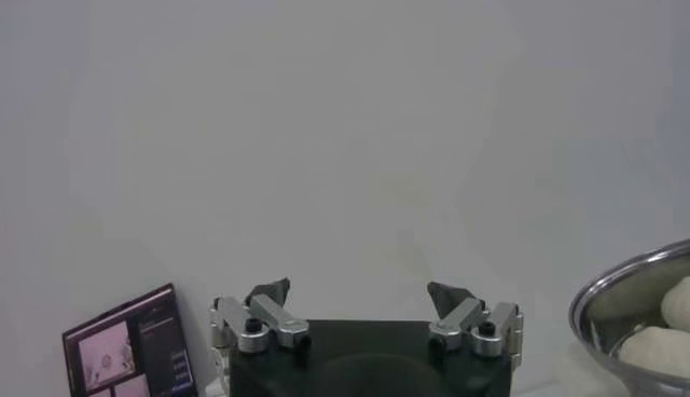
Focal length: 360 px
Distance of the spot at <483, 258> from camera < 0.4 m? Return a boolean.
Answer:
False
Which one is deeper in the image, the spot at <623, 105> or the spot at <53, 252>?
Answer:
The spot at <53, 252>
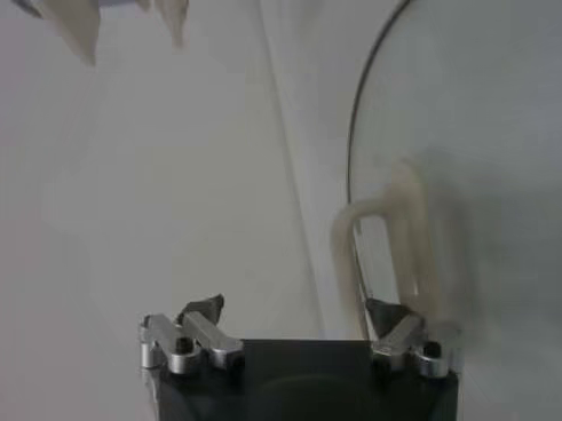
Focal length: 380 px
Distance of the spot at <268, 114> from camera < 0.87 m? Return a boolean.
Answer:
True
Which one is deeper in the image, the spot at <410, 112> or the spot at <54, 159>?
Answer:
The spot at <54, 159>
